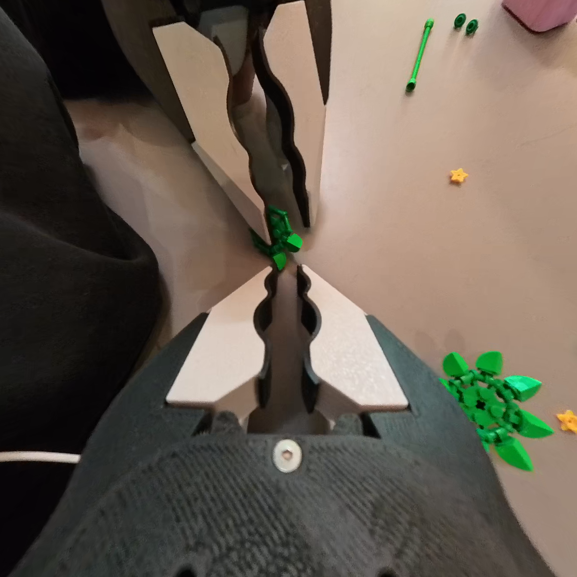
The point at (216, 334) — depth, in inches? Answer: Approximately 3.3in.
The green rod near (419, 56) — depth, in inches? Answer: Approximately 7.3in.
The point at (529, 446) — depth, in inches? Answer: Approximately 4.7in.
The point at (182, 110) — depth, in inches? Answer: Approximately 4.3in.
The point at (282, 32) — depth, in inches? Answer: Approximately 4.3in.
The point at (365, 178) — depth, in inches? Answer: Approximately 6.6in.
